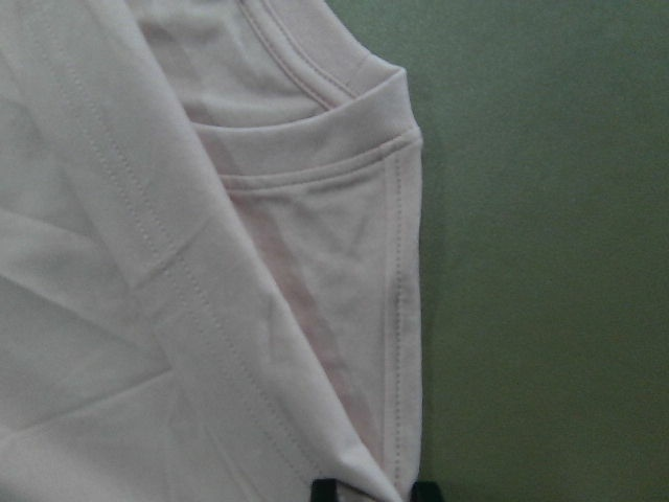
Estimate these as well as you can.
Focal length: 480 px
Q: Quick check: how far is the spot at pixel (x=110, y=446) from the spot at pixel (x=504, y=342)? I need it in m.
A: 0.130 m
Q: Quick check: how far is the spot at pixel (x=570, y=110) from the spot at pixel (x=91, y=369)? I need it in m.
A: 0.176 m
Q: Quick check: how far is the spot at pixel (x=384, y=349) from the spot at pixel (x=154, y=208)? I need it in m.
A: 0.086 m
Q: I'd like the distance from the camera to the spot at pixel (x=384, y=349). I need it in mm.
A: 152 mm
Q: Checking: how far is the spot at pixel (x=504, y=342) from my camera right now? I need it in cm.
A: 15.1 cm
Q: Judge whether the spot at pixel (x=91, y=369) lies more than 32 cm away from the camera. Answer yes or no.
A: no
